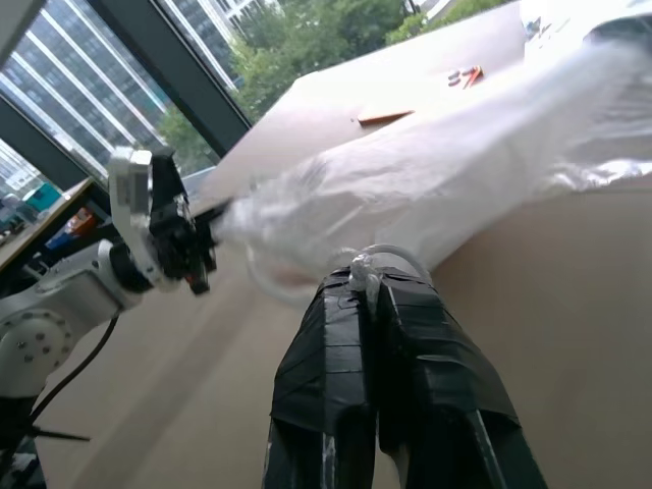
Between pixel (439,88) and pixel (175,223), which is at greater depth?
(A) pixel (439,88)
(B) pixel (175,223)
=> A
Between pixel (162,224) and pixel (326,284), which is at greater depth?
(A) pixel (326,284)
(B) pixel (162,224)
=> B
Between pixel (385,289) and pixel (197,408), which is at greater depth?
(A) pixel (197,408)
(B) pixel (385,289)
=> A
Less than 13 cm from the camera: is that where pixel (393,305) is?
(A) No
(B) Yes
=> B
